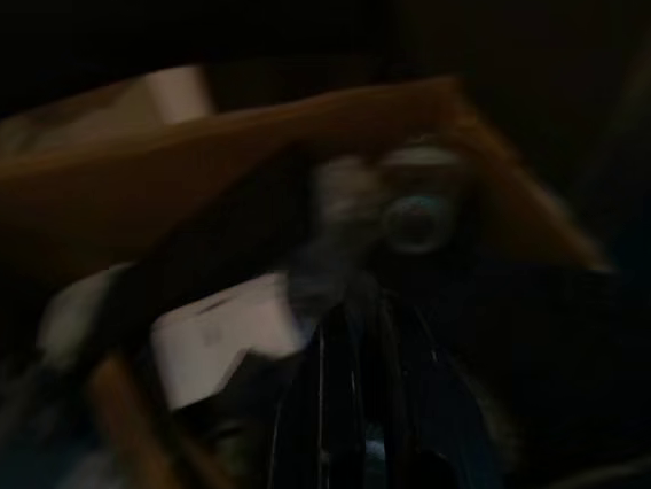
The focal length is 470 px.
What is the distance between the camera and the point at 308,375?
7.4 cm

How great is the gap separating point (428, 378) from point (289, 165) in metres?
0.305

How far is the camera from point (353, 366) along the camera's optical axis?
0.240 ft

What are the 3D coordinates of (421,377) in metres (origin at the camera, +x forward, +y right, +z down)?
(0.074, 0.015, 0.021)

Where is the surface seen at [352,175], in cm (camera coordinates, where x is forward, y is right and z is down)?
(36.0, 2.1, -5.3)

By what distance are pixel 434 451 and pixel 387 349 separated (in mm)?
18

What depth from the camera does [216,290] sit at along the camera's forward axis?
1.020 feet

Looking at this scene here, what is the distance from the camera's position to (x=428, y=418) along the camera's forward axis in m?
0.072

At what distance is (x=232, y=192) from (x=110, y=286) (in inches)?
5.23

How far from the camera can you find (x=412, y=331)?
80 millimetres

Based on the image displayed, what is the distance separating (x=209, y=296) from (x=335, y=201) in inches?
4.47

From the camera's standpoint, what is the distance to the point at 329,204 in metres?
0.345

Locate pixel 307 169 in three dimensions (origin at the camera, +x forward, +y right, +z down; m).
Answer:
(0.363, -0.014, -0.058)

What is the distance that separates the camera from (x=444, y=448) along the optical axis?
7.0 cm

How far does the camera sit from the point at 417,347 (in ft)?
0.254

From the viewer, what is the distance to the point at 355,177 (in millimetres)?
358

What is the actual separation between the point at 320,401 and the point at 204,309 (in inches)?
9.83
